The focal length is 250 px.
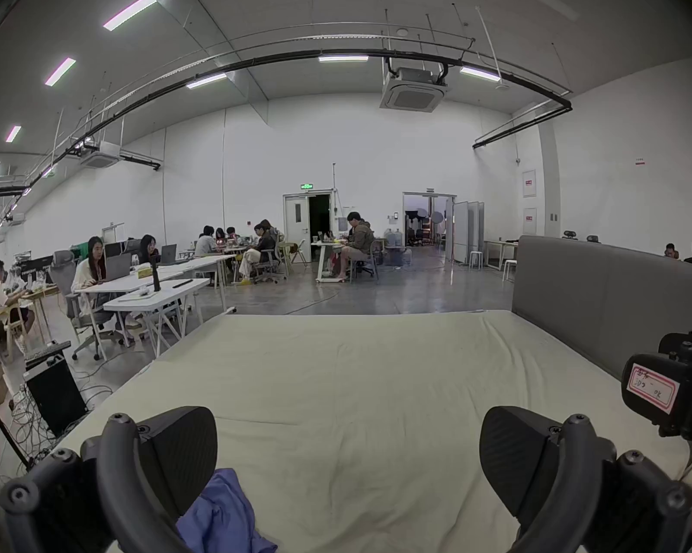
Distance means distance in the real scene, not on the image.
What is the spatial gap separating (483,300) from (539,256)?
2452 mm

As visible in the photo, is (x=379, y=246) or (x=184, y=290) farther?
(x=379, y=246)

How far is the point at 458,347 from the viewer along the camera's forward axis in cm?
99.5

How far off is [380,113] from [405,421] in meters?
7.739

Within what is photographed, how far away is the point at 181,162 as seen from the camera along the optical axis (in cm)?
652.6

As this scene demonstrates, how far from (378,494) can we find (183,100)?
8.699 metres

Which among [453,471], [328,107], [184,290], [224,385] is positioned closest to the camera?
[453,471]

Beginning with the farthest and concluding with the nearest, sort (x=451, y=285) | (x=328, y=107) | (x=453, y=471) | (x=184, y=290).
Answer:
1. (x=328, y=107)
2. (x=451, y=285)
3. (x=184, y=290)
4. (x=453, y=471)

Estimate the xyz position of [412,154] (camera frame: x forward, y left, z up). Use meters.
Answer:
(6.478, -1.931, 3.590)

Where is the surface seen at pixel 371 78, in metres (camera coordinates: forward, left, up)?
(5.257, -0.685, 5.365)

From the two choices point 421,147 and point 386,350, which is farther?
point 421,147

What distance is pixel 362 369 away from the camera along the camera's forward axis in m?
0.873

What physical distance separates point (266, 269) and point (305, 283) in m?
0.923

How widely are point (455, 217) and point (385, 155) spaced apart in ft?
8.920

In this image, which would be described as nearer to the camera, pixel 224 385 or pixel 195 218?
pixel 224 385

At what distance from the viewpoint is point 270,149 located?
651.1 cm

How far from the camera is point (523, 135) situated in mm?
5644

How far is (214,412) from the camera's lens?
603 mm

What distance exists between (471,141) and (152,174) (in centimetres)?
1077.6

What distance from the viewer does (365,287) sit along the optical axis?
13.829 feet

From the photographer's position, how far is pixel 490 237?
268.73 inches

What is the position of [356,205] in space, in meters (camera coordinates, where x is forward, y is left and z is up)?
(6.846, -0.300, 2.032)

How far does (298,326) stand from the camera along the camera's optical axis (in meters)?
1.303
